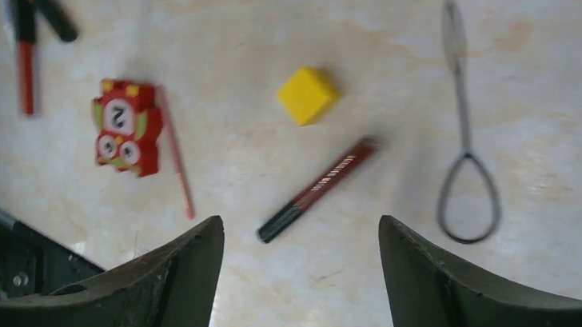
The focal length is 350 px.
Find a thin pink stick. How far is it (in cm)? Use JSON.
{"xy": [161, 94], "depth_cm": 26.4}
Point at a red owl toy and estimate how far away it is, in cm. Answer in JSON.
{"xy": [127, 116], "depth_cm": 25.6}
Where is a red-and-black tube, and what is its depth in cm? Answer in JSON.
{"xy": [360, 152], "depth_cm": 21.1}
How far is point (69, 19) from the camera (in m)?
0.28
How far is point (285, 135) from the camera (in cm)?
23.5
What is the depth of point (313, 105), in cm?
19.8
